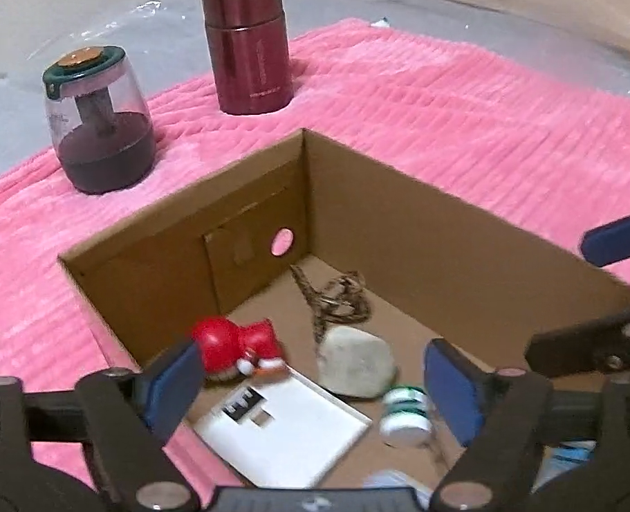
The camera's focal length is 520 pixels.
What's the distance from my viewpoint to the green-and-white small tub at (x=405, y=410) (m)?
0.316
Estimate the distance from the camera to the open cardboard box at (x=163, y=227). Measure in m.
0.331
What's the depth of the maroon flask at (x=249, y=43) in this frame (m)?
0.646
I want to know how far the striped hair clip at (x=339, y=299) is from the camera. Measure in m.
0.428
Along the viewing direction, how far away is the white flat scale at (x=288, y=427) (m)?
0.339
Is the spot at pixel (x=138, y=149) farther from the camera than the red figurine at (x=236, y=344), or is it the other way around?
spot at pixel (x=138, y=149)
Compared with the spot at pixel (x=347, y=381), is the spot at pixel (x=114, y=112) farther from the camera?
Yes
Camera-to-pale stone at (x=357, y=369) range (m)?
0.341
